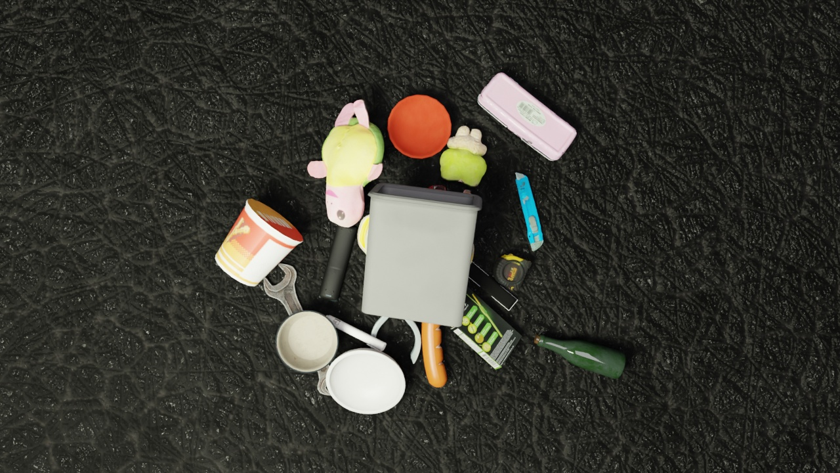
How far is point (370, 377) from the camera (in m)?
1.124
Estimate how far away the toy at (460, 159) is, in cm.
116.7
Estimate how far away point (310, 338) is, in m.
1.106
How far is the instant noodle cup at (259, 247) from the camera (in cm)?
112.1
